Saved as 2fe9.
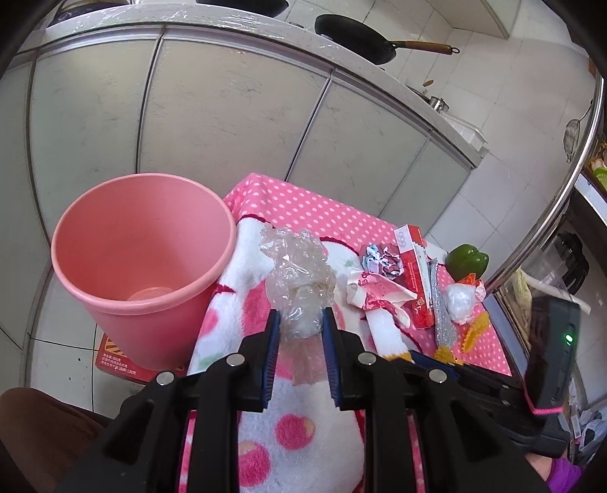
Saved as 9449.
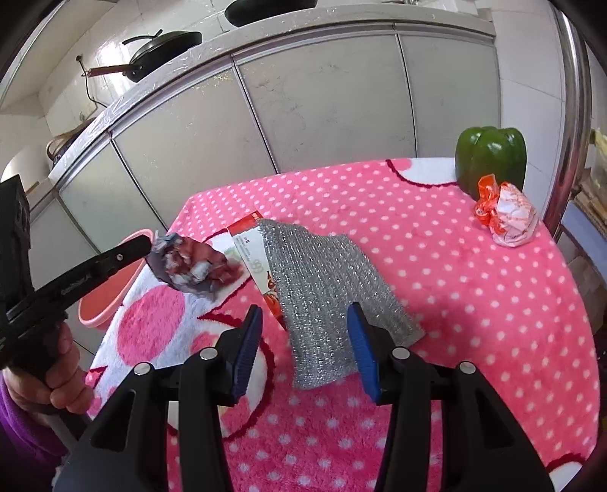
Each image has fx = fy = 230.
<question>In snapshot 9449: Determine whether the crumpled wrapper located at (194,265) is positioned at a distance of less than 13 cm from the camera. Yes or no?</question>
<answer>no</answer>
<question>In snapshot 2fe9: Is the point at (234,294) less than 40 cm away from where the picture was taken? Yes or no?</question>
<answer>yes</answer>
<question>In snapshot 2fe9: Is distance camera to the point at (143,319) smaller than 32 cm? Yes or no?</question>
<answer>yes</answer>
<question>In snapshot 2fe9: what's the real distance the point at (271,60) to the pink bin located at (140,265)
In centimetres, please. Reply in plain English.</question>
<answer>Measured in 3D, the distance from the point at (271,60) to the pink bin located at (140,265) is 47.9 cm.</answer>
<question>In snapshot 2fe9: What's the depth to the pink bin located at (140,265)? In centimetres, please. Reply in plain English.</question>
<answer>The depth of the pink bin located at (140,265) is 34.2 cm.</answer>
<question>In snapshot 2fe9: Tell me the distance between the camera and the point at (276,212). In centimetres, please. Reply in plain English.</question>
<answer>The camera's distance to the point at (276,212) comes out to 31.7 cm.</answer>
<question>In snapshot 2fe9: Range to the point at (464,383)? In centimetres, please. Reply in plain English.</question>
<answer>The distance between the lens and the point at (464,383) is 14.1 cm.</answer>
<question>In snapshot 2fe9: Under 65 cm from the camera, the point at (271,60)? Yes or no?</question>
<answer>yes</answer>
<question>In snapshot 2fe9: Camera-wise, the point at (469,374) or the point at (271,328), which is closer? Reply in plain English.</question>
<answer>Looking at the point at (469,374) and the point at (271,328), what sits nearer the lens is the point at (271,328).</answer>
